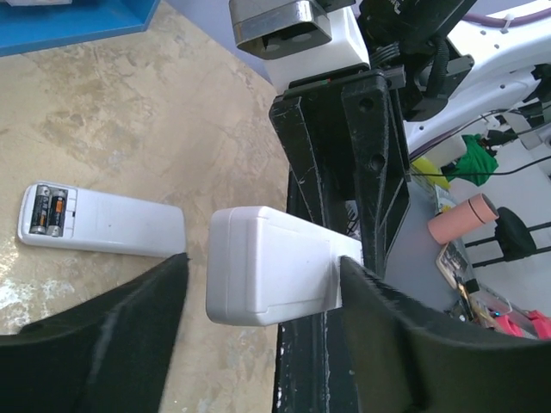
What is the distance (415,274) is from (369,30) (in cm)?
50.2

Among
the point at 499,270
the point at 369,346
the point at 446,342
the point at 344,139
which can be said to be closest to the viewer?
the point at 446,342

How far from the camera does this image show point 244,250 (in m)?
0.097

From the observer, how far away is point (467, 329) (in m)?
0.074

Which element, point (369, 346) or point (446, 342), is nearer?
point (446, 342)

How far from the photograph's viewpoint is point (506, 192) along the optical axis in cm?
249.2

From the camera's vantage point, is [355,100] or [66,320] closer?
[66,320]

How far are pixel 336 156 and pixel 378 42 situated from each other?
3.52 inches

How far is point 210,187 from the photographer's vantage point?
1.358 ft

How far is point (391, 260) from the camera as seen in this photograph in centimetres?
59.5

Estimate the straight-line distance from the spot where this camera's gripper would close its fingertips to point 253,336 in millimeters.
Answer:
224

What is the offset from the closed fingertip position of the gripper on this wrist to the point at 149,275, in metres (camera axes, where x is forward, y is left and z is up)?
(-0.032, 0.038, 0.001)

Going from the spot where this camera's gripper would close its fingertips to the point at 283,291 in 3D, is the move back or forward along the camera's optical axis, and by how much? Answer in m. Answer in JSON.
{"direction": "back", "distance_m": 0.043}

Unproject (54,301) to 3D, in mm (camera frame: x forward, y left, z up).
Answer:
(248, 169, -69)

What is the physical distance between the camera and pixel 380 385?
0.283ft

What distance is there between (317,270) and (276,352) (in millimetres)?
260

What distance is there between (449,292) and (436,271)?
5.0 centimetres

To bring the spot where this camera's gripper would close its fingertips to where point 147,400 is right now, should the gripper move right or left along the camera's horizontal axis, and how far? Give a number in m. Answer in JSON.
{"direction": "left", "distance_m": 0.032}

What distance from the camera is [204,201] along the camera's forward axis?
39.6cm

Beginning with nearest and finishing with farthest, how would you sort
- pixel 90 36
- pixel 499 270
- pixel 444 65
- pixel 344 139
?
pixel 344 139 → pixel 444 65 → pixel 90 36 → pixel 499 270

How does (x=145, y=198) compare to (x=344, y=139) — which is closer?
(x=344, y=139)

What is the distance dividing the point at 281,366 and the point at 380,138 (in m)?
0.262

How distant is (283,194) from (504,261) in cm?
228.5

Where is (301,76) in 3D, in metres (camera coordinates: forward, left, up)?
(0.202, -0.013, 0.080)

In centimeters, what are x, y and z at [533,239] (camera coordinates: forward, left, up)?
(205.6, -156.4, -18.8)

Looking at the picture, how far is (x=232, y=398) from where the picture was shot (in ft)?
0.976

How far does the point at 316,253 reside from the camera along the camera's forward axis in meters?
0.130
